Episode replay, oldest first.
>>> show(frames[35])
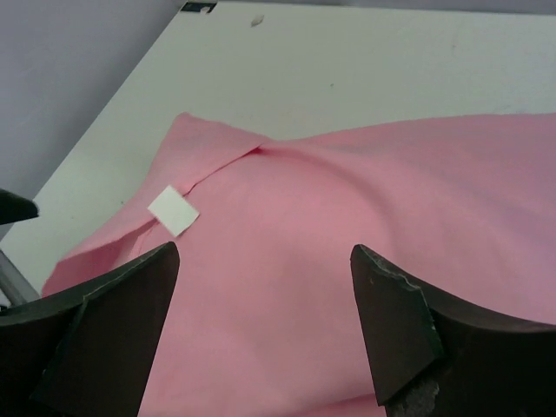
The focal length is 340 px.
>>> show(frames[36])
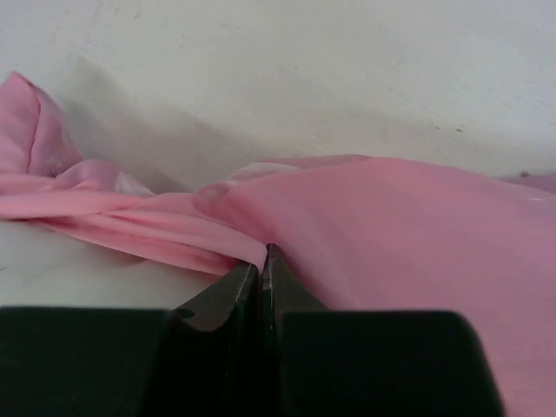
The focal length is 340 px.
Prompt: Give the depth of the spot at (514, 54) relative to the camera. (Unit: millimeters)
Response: 233

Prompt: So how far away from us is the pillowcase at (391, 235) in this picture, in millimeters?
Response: 202

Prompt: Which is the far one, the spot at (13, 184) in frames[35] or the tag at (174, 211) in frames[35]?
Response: spot at (13, 184) in frames[35]

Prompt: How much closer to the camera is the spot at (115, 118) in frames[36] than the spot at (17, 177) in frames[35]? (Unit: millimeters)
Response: 450

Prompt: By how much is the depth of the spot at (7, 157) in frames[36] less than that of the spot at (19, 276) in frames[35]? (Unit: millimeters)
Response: 439

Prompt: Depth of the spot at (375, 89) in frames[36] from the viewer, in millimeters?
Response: 244

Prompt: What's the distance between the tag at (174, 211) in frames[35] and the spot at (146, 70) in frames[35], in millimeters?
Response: 593

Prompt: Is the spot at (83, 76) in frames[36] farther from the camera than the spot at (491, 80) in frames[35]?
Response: no

